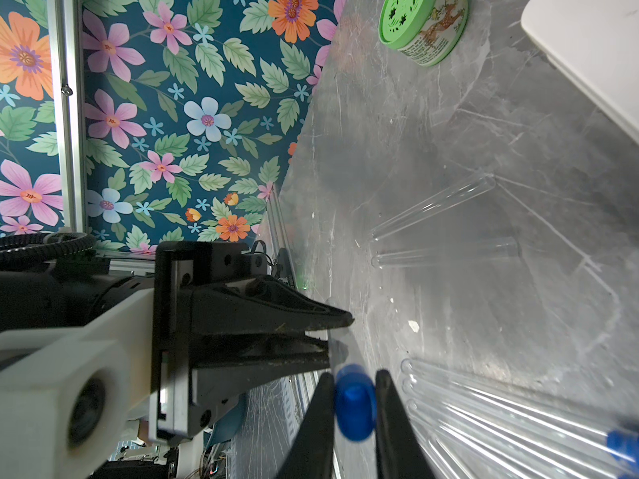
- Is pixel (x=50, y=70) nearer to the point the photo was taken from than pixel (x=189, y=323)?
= Nope
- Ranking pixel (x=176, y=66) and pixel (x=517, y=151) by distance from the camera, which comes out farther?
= pixel (x=176, y=66)
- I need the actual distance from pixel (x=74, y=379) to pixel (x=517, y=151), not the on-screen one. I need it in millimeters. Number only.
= 242
